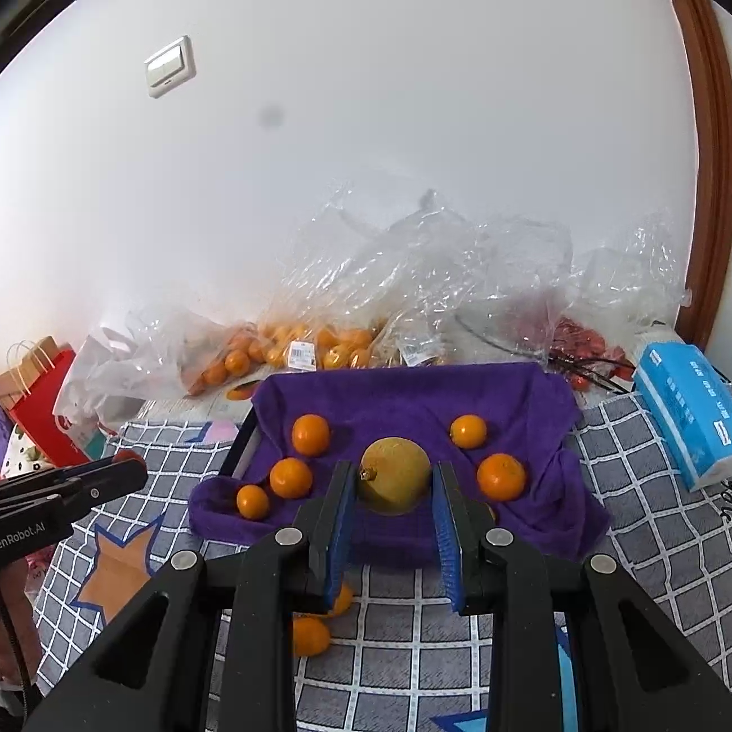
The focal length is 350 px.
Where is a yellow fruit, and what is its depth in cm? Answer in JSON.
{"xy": [394, 476], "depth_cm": 11.4}
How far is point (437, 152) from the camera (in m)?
0.37
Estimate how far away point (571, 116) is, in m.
0.31
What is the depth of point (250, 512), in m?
0.29
